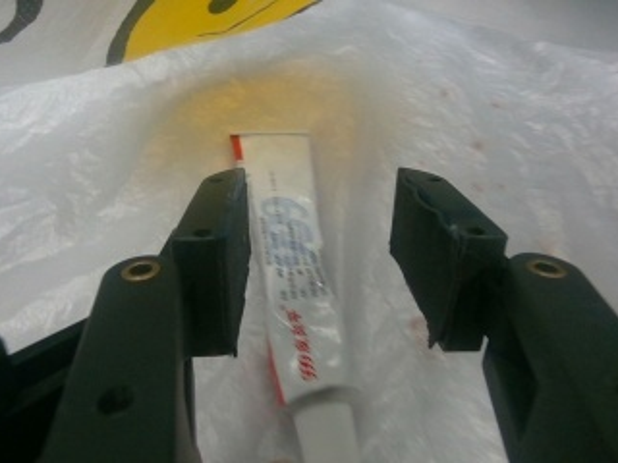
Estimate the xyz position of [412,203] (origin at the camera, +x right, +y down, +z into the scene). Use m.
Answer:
(0.024, -0.006, 0.098)

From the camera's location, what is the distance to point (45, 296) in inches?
4.91

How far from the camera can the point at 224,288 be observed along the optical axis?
8.2 centimetres

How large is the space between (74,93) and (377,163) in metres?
0.134

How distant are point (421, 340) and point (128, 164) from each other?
0.405 feet

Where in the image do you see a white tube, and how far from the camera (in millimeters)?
[302, 290], 123 millimeters

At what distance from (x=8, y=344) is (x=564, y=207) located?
0.665 feet

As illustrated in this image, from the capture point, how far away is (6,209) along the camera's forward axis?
0.458ft

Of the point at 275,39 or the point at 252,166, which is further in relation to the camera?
the point at 275,39

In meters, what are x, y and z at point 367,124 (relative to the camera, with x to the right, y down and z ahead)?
(0.027, -0.049, 0.191)

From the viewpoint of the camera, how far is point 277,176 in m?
0.156

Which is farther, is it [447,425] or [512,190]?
[512,190]

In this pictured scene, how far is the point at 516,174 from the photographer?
0.600 feet

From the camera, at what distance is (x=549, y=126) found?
205 mm

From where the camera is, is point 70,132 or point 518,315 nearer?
point 518,315

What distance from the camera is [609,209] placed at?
0.175 metres

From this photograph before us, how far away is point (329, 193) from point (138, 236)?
2.81 inches

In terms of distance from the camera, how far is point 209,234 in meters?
0.082
